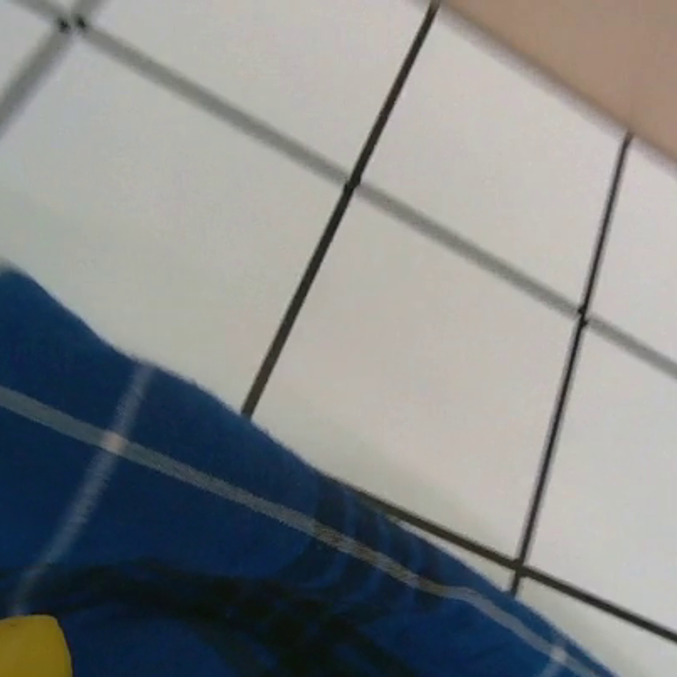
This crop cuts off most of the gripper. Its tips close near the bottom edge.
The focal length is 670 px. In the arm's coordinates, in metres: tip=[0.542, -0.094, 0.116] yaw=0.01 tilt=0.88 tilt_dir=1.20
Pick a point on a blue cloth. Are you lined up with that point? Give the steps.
Blue cloth: at (280, 649)
Where the gripper would land, going straight down: (258, 645)
Error right in the image ~ 0.006 m
Error up in the image ~ -0.001 m
Image right, in the arm's axes = (cos(yaw), sin(yaw)) = (cos(0.01), sin(0.01)) = (1.000, 0.010)
Image up, in the arm's axes = (-sin(yaw), cos(yaw)) = (-0.010, 1.000)
Move = error right * image right + error up * image up = 0.006 * (1.000, 0.010) + (-0.001) * (-0.010, 1.000) = (0.006, -0.001) m
Goal = tip + move = (0.542, -0.094) + (0.006, -0.001) = (0.548, -0.095) m
Length of the move = sqrt(0.006**2 + (-0.001)**2) = 0.006 m
Lined up (within 0.02 m)? 0.006 < 0.02, so yes
